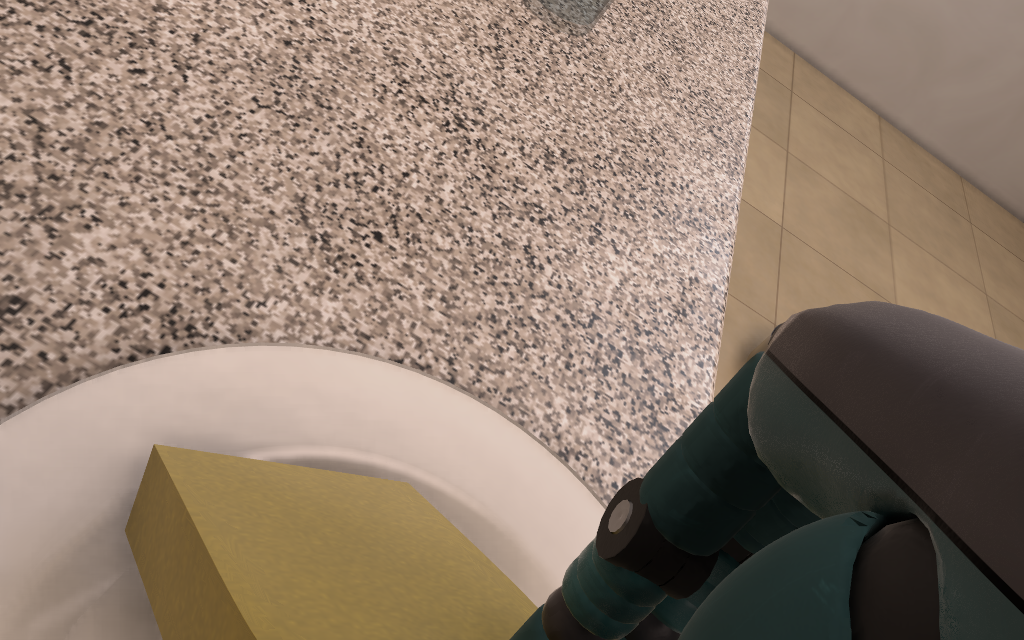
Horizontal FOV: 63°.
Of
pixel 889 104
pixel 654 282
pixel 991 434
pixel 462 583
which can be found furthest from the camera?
pixel 889 104

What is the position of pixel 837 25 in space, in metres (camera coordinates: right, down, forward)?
(1.274, -1.153, 3.269)

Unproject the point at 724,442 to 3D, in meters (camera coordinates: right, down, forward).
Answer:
(0.034, 0.019, 0.132)

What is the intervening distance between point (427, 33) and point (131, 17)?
6.36 inches

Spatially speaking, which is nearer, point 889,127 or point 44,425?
point 44,425

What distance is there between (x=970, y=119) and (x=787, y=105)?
0.907m

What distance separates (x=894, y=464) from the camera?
0.274 ft

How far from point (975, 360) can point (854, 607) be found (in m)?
0.031

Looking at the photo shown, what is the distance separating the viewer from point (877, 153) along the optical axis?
126.14 inches

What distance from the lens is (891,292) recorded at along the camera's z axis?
2.598 m

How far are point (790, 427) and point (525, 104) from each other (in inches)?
15.59

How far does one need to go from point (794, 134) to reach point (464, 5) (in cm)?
265.7

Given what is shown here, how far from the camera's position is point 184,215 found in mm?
316

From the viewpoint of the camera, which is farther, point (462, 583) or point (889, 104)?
point (889, 104)

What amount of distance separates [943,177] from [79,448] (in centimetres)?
375.0

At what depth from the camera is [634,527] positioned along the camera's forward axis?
140 millimetres

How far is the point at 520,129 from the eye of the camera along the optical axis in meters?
0.460

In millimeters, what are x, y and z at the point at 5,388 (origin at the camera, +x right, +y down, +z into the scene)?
(-151, 20, 248)

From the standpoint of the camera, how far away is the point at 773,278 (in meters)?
2.294

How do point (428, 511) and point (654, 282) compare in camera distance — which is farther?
point (654, 282)

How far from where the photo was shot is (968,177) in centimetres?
352.0

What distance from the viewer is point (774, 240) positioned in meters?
2.418

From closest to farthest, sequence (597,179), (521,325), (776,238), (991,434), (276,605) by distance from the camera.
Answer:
(991,434) < (276,605) < (521,325) < (597,179) < (776,238)
